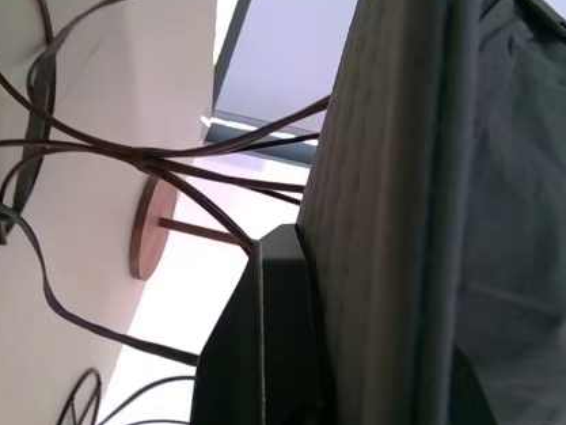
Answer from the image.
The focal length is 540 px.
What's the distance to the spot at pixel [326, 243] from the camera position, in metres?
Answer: That's 0.074 metres.
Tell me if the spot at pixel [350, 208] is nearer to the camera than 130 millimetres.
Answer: yes
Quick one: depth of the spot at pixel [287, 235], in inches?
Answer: The spot at pixel [287, 235] sits about 3.6 inches away.
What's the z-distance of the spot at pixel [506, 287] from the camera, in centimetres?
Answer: That's 13.4 centimetres.
